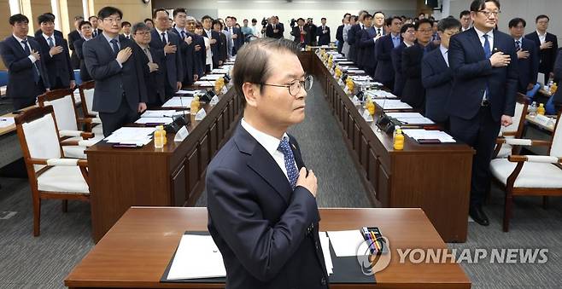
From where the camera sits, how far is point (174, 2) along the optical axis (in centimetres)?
1962

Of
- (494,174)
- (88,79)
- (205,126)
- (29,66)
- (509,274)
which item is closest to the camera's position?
(509,274)

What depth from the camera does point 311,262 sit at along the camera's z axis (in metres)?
1.21

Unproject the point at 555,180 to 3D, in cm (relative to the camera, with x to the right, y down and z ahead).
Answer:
(187, 24, 341)

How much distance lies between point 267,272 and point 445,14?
683 inches

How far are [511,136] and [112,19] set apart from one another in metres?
3.48

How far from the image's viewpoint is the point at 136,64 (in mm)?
4516

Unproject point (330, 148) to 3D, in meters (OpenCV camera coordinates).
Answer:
(0.60, 0.05, 6.11)

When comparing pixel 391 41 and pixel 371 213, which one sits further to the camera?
pixel 391 41

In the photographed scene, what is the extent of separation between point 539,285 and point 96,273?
2407 mm

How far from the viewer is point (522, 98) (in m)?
4.21

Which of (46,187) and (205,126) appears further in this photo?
(205,126)

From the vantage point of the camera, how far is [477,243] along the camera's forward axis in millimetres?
3350

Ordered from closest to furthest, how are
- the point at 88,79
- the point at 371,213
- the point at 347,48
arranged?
1. the point at 371,213
2. the point at 88,79
3. the point at 347,48

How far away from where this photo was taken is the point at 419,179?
323cm

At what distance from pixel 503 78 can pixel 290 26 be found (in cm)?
1630

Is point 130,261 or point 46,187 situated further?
point 46,187

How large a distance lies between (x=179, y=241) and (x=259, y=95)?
2.87ft

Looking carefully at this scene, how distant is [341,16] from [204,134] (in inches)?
651

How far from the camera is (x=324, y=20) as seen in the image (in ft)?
53.9

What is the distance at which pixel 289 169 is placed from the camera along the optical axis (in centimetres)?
119

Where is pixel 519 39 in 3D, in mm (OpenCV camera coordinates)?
(3091, -1360, 6492)

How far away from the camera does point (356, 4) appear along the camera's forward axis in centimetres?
1975
